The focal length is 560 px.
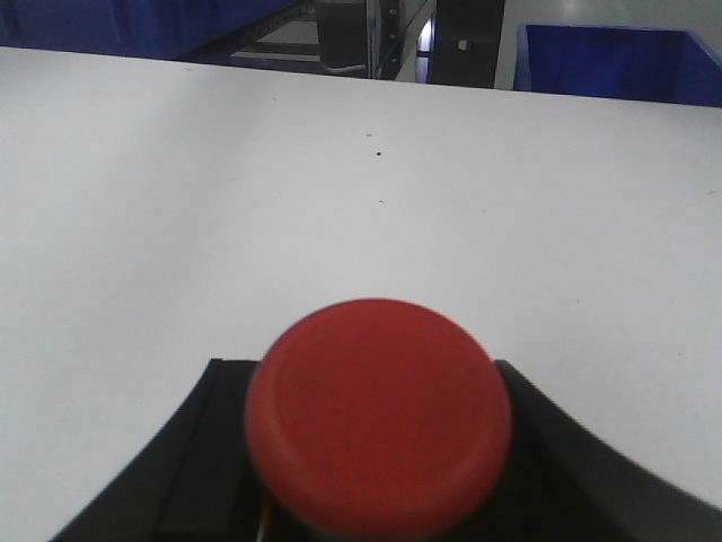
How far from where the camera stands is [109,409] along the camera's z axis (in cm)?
15.5

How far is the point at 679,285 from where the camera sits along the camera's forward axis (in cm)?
18.2

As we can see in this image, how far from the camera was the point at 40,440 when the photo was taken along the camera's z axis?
149mm

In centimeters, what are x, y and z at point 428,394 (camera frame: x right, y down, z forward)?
(1.0, 2.0, 8.1)

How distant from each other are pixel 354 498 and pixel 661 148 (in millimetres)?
227

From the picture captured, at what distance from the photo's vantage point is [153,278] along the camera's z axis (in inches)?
7.60

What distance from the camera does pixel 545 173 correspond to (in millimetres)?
229

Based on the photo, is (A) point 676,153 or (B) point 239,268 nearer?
(B) point 239,268

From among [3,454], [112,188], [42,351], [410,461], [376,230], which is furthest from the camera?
[112,188]

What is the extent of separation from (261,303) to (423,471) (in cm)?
11.8

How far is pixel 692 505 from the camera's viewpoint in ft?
0.234

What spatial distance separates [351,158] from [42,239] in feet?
0.412

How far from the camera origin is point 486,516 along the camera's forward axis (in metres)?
0.076

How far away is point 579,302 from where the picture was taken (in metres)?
0.178

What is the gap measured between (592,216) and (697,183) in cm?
5.0

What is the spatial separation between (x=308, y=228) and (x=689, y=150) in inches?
6.52

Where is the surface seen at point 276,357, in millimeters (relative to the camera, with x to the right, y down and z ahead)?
(-13, 16, 85)

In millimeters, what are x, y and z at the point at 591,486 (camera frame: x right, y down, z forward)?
(31, 31, 74)

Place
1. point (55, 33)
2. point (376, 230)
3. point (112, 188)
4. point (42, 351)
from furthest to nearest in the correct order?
point (55, 33), point (112, 188), point (376, 230), point (42, 351)

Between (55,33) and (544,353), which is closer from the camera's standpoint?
(544,353)

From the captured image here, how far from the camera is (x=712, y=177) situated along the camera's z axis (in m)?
0.224

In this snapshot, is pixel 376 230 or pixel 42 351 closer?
pixel 42 351

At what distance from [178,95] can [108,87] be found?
43mm
